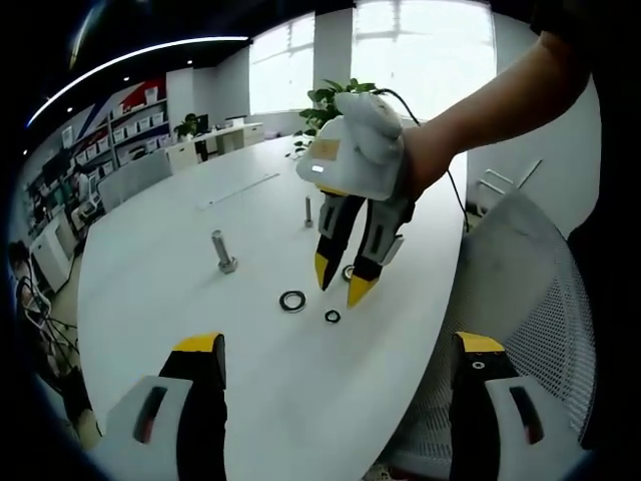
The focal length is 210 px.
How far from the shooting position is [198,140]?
6.838ft

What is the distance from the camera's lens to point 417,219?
0.427 metres

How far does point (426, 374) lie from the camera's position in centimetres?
17.9

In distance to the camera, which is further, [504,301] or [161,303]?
[161,303]

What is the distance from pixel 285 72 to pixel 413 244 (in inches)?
141.59

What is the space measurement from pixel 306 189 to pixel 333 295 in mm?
354

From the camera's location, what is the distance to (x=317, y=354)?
205 mm

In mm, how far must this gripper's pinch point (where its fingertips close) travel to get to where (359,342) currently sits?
116

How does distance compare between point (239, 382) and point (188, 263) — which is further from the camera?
point (188, 263)

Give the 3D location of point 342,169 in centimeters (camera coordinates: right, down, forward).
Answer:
(0.6, -4.7, 12.7)

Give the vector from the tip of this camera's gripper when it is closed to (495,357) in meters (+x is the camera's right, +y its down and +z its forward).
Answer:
(0.070, -0.008, -0.051)

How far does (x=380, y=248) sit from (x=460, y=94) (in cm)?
247.1

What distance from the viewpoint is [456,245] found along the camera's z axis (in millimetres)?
359

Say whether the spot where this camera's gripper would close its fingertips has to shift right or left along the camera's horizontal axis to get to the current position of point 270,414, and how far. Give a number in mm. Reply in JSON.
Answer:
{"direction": "left", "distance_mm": 62}

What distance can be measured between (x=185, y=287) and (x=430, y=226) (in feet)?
1.522

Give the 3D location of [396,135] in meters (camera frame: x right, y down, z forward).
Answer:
(0.039, -0.067, 0.113)

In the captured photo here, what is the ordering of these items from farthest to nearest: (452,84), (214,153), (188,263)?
(214,153), (452,84), (188,263)

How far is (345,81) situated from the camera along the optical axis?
213.5 centimetres

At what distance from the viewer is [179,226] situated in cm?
40.7

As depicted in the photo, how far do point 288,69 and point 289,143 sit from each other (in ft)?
8.621

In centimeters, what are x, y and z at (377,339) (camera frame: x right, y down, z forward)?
(5.0, 10.6, 21.9)

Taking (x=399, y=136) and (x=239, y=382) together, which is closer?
(x=399, y=136)

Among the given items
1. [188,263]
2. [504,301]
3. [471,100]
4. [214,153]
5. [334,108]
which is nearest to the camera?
[471,100]

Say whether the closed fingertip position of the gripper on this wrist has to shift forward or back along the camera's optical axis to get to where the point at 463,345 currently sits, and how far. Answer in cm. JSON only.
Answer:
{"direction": "back", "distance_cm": 3.4}

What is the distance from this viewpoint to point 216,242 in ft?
0.885

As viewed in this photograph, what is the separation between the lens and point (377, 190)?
0.456ft

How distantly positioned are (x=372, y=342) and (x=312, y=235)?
0.218 metres
